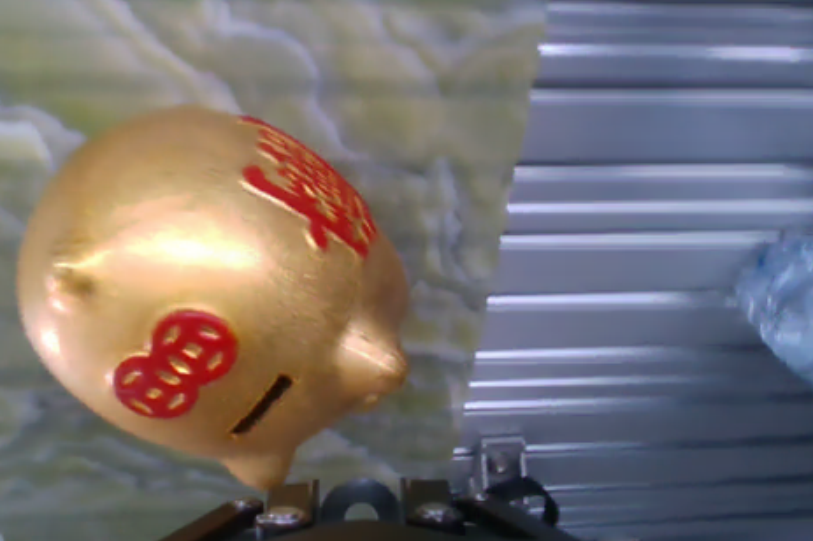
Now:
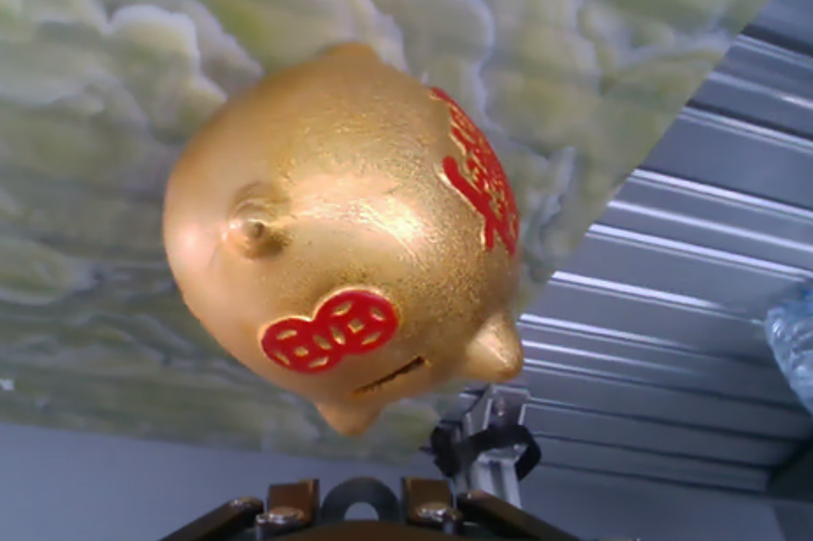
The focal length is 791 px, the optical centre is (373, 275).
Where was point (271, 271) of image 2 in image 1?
[93, 313]
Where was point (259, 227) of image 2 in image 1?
[67, 270]
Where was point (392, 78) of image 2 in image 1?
[192, 113]
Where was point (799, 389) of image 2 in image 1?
[788, 356]
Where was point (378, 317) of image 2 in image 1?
[211, 335]
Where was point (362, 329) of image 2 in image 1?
[202, 352]
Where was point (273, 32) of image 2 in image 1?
[111, 116]
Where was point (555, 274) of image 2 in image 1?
[492, 299]
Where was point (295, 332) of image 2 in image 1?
[139, 373]
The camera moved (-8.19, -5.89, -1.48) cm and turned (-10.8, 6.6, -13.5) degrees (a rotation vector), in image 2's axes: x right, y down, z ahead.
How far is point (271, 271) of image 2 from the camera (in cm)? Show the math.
Same point in image 1: (93, 313)
Lens distortion: small
With the camera's turn undone = (93, 313) rotated by (10.8, -6.6, 13.5) degrees = (-3, 80)
Parallax in x = -3 - 271 = -274 px
Pixels from centre = -3 - 373 = -376 px
Depth = (focal length * move right - pixels from centre * move ahead) / parallax = (791 * (-8.19) - (-376) * (-1.48)) / (-274) = (-6478.29 - 556.48) / (-274) = -7034.77 / (-274) = 25.7 cm
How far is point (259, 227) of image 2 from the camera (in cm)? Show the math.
Same point in image 1: (67, 270)
Lens distortion: small
With the camera's turn undone = (67, 270) rotated by (10.8, -6.6, 13.5) degrees = (-24, 26)
Parallax in x = -24 - 259 = -283 px
Pixels from centre = -24 - 373 = -397 px
Depth = (focal length * move right - pixels from centre * move ahead) / parallax = (791 * (-8.19) - (-397) * (-1.48)) / (-283) = (-6478.29 - 587.56) / (-283) = -7065.85 / (-283) = 25.0 cm
